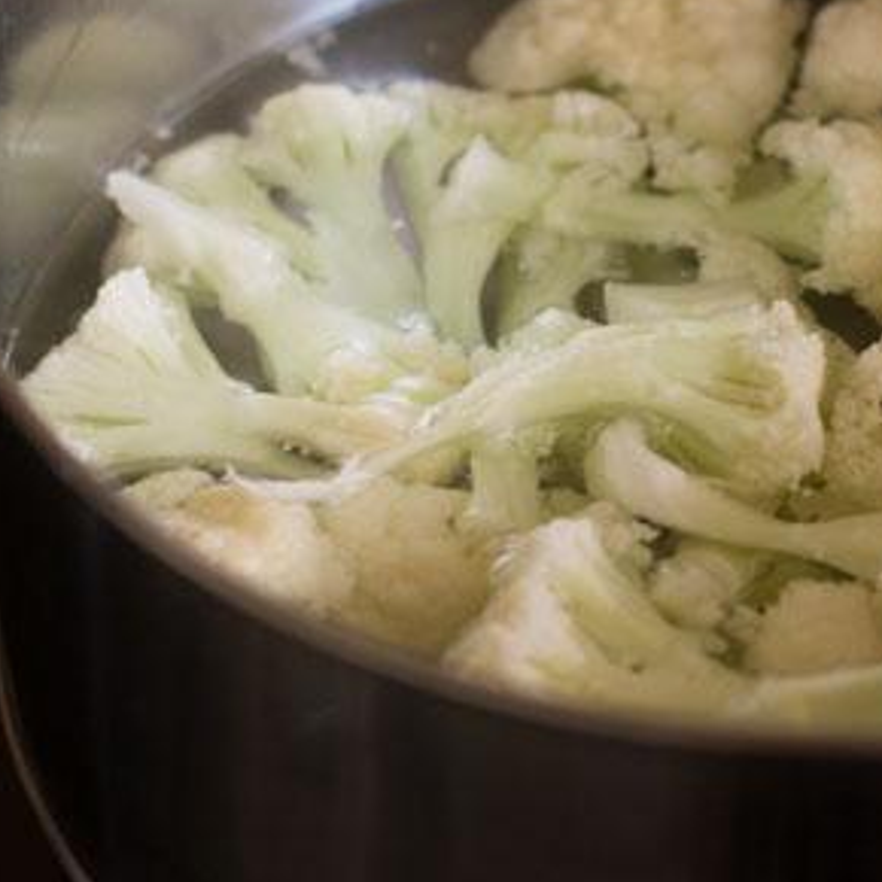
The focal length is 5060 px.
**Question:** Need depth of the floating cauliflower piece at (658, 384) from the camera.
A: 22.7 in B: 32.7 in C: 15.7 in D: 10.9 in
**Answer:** A

